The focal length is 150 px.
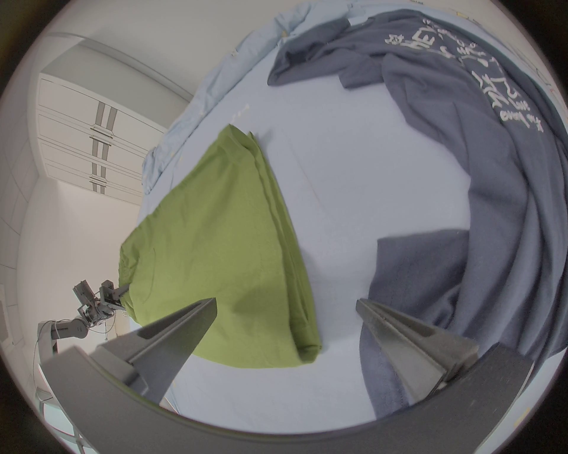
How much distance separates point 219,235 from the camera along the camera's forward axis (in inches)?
6.53

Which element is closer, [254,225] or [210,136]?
[254,225]

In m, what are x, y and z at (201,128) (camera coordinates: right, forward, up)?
(-0.263, 0.400, 0.314)

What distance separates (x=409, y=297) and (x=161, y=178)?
2.875 feet

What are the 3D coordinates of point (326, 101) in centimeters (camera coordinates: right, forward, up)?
(5.0, 14.1, 14.4)

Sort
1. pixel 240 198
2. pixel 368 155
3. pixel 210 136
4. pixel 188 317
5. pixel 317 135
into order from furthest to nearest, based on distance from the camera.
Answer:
pixel 210 136 → pixel 240 198 → pixel 317 135 → pixel 368 155 → pixel 188 317

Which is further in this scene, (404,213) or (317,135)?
(317,135)

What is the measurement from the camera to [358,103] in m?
0.12

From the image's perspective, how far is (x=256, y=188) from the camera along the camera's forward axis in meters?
0.15

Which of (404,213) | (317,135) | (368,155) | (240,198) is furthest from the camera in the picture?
(240,198)

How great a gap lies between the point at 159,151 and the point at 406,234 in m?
1.05

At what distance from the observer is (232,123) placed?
25.9cm

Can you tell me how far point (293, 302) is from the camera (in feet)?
0.34

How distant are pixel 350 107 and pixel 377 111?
0.03 meters

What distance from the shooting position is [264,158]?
0.17 m

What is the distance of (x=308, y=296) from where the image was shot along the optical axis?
0.10 meters

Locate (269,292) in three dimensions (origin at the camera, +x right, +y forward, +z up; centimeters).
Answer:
(-1.1, 11.1, -4.9)

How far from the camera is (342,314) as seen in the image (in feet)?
0.29

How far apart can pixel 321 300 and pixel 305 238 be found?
0.05 meters

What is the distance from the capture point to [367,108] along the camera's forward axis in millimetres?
111

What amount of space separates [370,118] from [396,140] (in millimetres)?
36

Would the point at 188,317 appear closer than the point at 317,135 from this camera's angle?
Yes

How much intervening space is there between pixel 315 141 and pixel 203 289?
19.8 cm
